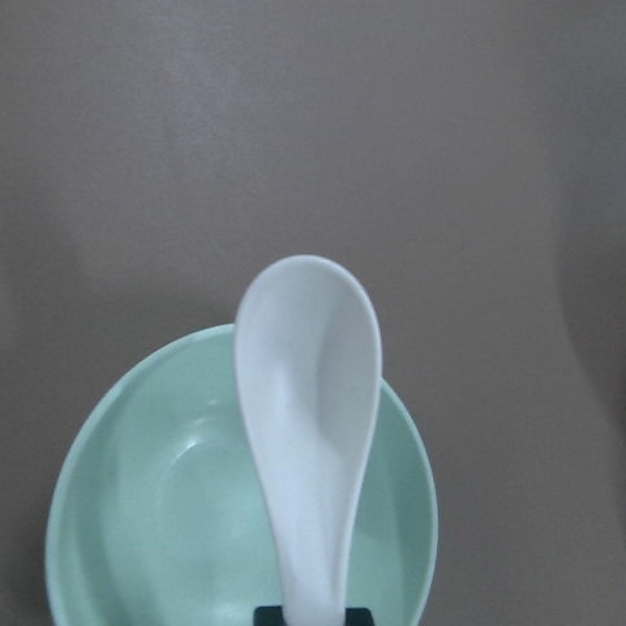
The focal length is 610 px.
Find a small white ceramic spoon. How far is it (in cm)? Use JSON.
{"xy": [309, 365], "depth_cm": 16.0}
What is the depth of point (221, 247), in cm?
27.3
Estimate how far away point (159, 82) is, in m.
0.278
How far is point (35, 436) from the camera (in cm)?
23.0
